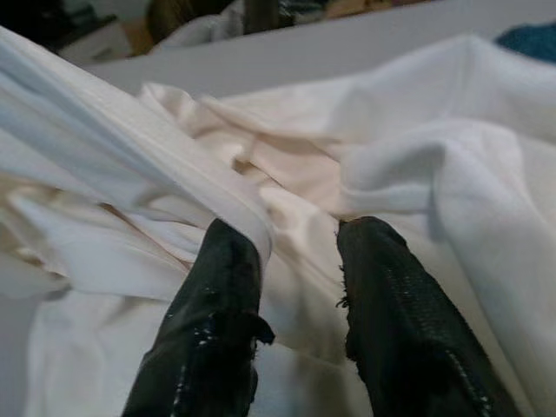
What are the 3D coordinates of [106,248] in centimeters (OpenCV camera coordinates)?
(-6.6, 1.6, 13.4)

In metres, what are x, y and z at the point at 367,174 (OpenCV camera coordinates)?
(0.032, -0.012, 0.125)

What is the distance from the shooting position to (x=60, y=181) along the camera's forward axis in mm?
119

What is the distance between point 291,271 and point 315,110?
7.8cm

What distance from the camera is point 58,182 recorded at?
120mm

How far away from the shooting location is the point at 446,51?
114 mm

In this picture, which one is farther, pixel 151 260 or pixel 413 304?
pixel 151 260

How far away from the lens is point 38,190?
14.0cm

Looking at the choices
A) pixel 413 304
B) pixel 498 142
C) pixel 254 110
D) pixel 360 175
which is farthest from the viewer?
pixel 254 110

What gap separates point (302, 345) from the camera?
11.3 cm

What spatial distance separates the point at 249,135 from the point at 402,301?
0.452 feet

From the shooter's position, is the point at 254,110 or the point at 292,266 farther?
the point at 254,110

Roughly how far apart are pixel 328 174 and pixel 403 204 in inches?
1.94

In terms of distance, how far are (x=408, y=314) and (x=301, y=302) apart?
65 millimetres

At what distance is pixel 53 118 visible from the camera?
0.09 meters

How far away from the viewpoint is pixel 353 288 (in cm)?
7.9

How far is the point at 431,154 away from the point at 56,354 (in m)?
0.19

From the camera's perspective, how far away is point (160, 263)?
0.13m

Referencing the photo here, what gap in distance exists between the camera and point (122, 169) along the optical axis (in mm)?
101

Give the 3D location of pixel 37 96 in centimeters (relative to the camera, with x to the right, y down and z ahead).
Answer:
(-6.1, -2.8, 8.8)

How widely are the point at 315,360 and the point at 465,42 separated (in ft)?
0.37

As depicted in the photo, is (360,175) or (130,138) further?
(360,175)

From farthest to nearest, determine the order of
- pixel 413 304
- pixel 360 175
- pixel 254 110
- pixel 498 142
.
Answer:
pixel 254 110 → pixel 360 175 → pixel 498 142 → pixel 413 304
